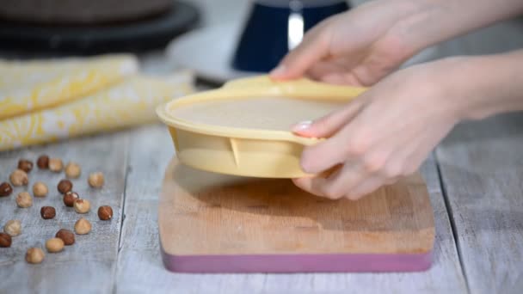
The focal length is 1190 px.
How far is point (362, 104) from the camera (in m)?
0.948
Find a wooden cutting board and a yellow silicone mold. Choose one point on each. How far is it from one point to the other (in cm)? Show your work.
Wooden cutting board: at (290, 226), depth: about 99.8 cm
Yellow silicone mold: at (246, 139), depth: about 97.9 cm
Gap in the image plane: about 8.2 cm
Depth gap = 99.8 - 97.9 = 1.9 cm
Straight-line distance = sqrt(gap in the image plane^2 + depth gap^2) = sqrt(8.2^2 + 1.9^2) = 8.4 cm
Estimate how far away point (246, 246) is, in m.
0.965
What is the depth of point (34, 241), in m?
1.013
